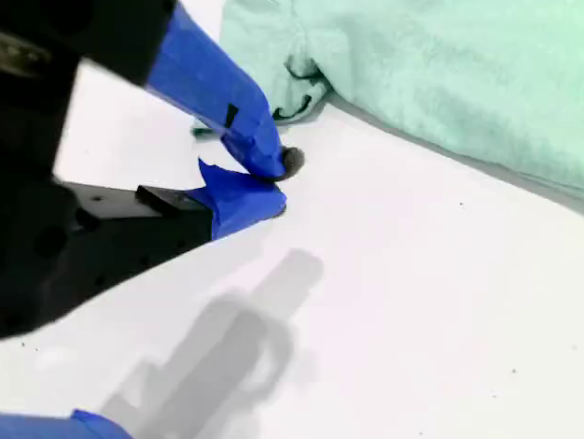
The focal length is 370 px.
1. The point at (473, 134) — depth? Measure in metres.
0.145
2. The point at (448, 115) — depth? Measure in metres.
0.150
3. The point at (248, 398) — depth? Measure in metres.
0.137
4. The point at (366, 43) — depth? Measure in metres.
0.168
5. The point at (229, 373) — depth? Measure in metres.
0.144
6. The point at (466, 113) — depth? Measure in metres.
0.146
